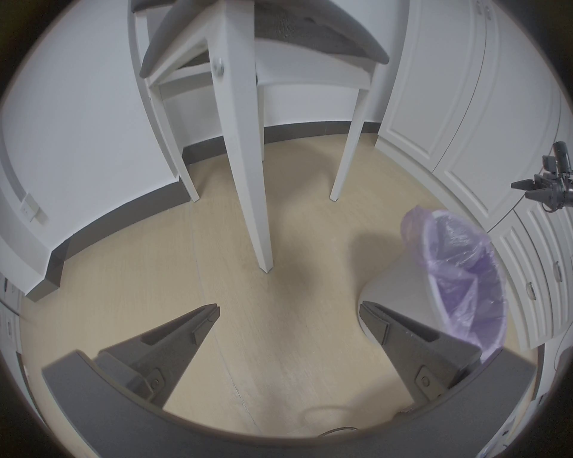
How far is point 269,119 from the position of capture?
661 mm

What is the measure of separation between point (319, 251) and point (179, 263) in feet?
1.263

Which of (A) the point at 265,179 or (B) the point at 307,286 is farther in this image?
(A) the point at 265,179

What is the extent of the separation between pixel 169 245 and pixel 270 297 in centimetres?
33.7

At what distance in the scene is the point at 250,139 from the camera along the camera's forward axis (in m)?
0.122

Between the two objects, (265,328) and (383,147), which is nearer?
(265,328)

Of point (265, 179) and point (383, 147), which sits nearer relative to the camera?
point (265, 179)

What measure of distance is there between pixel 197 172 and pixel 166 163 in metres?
0.240

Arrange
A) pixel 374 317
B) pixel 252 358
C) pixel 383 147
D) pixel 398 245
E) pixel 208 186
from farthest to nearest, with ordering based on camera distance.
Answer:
pixel 383 147 → pixel 208 186 → pixel 398 245 → pixel 252 358 → pixel 374 317

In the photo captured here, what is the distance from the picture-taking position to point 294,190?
0.543m

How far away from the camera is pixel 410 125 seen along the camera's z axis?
55.5 centimetres

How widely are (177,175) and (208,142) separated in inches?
11.77

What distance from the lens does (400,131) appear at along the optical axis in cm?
62.3

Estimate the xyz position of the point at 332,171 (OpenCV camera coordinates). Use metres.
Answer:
(0.203, -0.256, 0.630)

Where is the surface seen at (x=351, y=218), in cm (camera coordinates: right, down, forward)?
(21.1, -3.8, 47.9)

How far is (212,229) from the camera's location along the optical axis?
434 millimetres

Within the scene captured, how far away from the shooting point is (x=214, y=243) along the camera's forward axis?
407 millimetres

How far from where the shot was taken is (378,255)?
1.330ft

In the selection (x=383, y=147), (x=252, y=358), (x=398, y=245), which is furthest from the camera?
(x=383, y=147)

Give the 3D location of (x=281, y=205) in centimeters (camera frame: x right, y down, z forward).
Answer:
(-1.5, -8.1, 49.9)

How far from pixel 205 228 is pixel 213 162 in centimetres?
38.7

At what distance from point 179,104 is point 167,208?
0.426 metres

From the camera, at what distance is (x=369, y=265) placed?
38.8 centimetres
